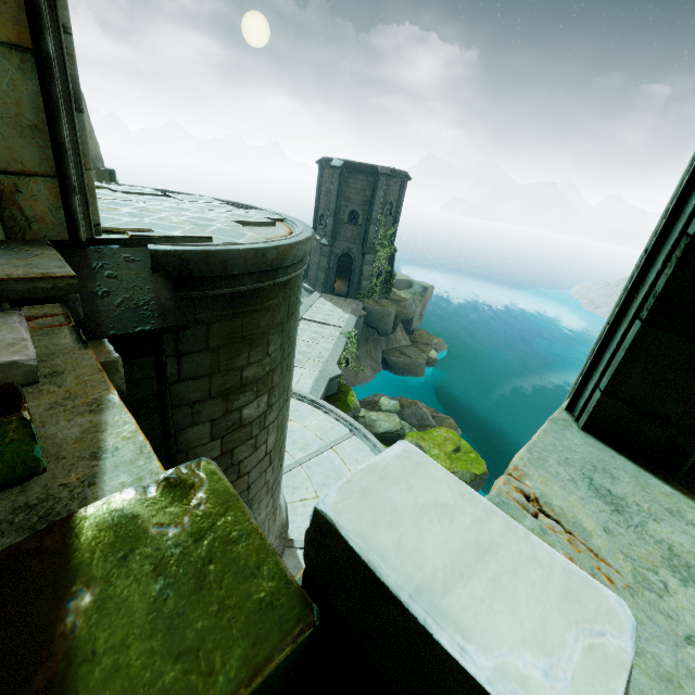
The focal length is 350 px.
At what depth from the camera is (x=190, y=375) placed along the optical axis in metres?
4.48

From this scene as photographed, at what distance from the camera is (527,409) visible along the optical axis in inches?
1548

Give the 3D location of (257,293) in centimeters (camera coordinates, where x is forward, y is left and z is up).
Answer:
(474, 122, 73)

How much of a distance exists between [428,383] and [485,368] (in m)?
16.9

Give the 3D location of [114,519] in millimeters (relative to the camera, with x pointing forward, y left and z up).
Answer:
(922, 618, -457)

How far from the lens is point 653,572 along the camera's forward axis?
132 cm

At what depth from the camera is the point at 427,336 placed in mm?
35062

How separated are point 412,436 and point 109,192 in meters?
15.5

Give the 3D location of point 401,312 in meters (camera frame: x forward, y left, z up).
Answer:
(28.91, -4.47, 2.94)

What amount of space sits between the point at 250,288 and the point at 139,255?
4.17 feet

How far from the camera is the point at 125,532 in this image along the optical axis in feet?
2.97

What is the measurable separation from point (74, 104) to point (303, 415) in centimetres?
1244

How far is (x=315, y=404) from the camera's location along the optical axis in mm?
14828

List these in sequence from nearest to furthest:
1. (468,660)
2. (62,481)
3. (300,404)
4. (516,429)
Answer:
(468,660) → (62,481) → (300,404) → (516,429)

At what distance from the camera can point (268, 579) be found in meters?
0.89

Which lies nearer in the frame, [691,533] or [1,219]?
[691,533]

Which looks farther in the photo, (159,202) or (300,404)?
(300,404)

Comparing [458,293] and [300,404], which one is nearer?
[300,404]

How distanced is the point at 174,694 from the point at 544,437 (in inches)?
78.3

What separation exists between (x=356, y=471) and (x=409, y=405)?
20.9 meters

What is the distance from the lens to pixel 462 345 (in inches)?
2264

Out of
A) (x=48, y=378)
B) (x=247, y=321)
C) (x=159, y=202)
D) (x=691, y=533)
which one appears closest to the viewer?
(x=691, y=533)

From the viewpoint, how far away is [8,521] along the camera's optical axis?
1.20 m
